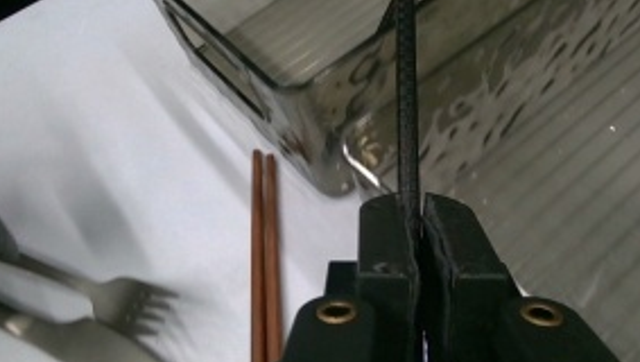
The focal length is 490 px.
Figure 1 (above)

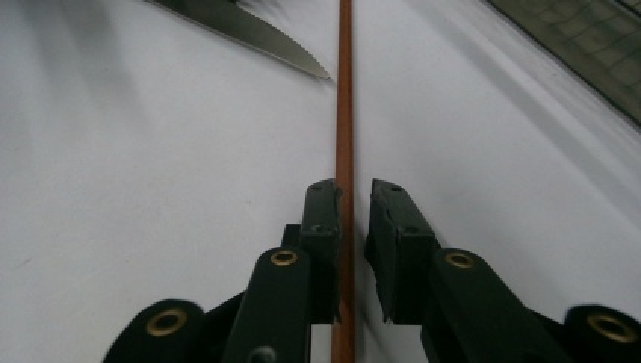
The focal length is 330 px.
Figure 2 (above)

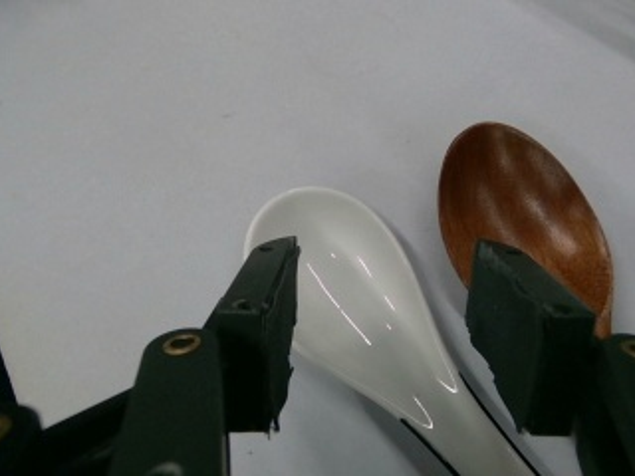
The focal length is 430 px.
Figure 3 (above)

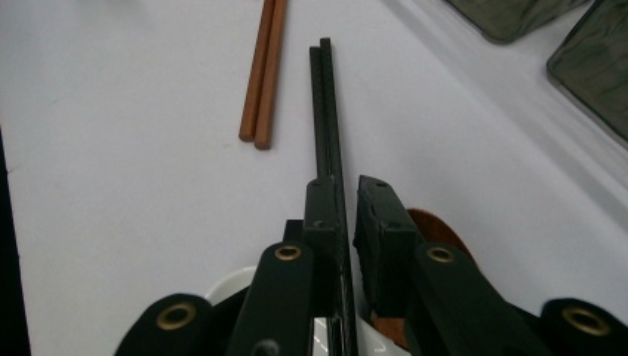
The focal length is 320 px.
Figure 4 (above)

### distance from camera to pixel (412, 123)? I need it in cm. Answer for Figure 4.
15.8

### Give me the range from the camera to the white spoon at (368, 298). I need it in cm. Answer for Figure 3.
12.9

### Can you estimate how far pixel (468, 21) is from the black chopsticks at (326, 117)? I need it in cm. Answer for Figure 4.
10.5

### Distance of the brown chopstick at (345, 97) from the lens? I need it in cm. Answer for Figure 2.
14.1

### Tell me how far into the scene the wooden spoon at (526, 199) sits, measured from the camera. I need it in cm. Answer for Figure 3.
12.0

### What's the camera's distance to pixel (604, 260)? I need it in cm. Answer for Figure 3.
11.0

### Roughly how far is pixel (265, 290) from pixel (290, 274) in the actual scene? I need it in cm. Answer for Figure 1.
1.3

